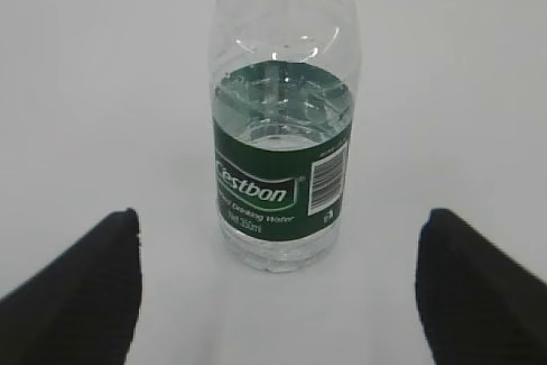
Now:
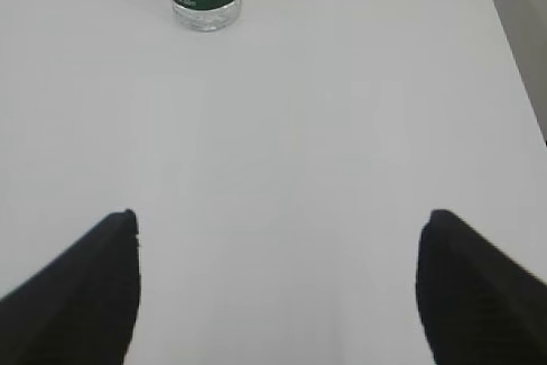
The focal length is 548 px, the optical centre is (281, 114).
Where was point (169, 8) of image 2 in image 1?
[217, 227]
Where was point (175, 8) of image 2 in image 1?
[226, 230]
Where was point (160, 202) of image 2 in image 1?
out of view
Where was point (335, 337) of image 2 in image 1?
out of view
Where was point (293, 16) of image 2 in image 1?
hidden
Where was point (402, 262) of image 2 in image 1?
out of view
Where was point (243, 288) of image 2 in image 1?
out of view
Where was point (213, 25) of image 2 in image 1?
[290, 264]
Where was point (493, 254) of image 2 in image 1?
on the gripper
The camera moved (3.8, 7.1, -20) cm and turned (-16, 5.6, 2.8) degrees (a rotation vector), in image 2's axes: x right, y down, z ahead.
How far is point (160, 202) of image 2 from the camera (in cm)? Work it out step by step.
In image 1: out of view, so can't triangulate
Depth by eye ≈ 36.7 cm
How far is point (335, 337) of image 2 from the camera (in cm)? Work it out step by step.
In image 1: out of view, so can't triangulate
Depth by eye ≈ 32.1 cm
